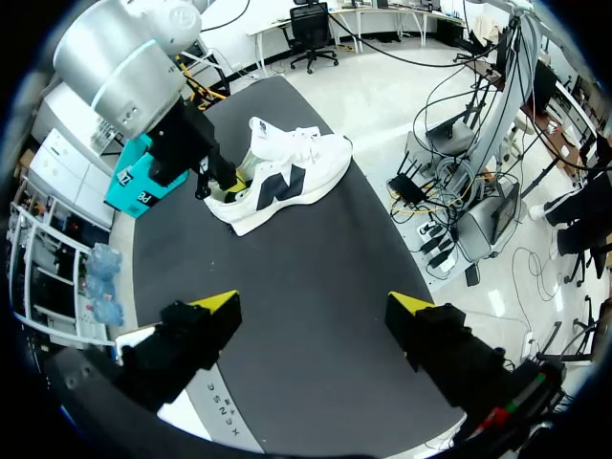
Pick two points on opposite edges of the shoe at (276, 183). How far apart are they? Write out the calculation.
Real size ≈ 22.7 cm
Edge pixels: (249, 232), (308, 127)
Size in the image = √((308 - 249)² + (232 - 127)²) = 120 px
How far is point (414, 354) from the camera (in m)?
0.068
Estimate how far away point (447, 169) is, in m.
0.914
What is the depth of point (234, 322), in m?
0.093
